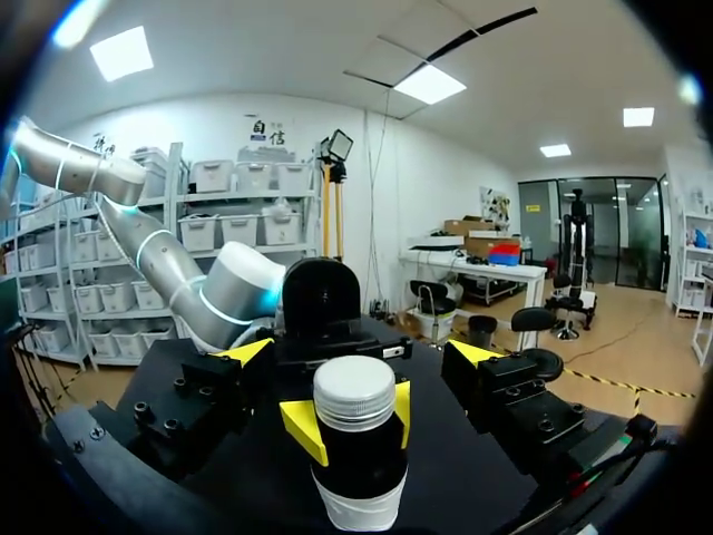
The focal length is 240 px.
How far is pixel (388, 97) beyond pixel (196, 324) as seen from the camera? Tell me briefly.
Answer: It's 188 cm farther away.
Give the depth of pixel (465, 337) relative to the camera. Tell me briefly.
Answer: 205 cm, roughly.
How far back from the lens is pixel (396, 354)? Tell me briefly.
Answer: About 20 cm from the camera.
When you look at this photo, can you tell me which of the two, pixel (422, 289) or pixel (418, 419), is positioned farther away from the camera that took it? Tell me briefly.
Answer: Pixel (422, 289), by depth.
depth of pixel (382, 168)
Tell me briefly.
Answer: Approximately 259 cm.
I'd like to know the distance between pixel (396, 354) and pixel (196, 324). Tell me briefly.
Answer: ~28 cm
